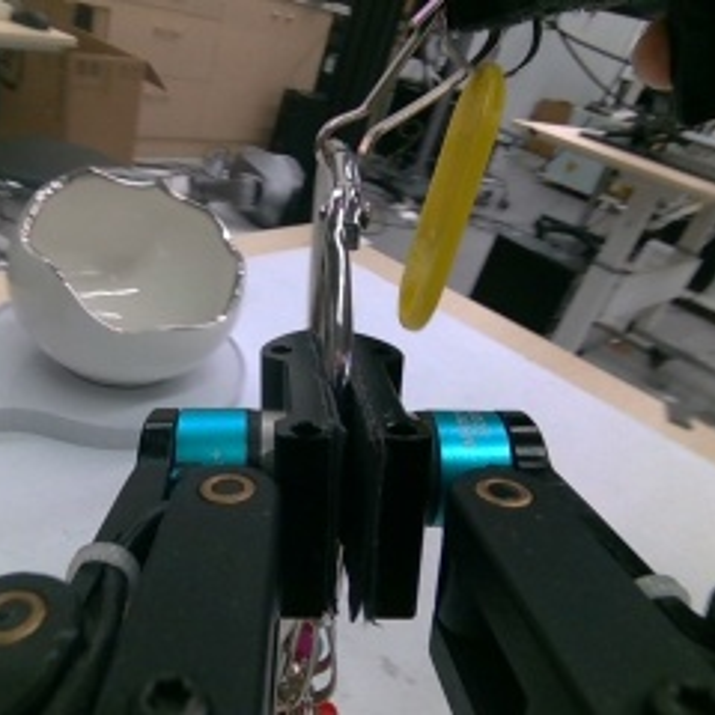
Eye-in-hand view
Prompt: What's the distance to the white bowl from the camera position?
A) 42.6 centimeters B) 20.2 centimeters C) 9.6 centimeters
Response: A

Prompt: How wide is the white bowl, so I know how far to open the claw?
A) 12.5 centimeters B) 24.1 centimeters
Response: A

Prompt: Depth of the white stand seen at (x=13, y=394) from the viewer?
A) 35.1 centimeters B) 52.9 centimeters C) 120.2 centimeters D) 79.7 centimeters
Response: A

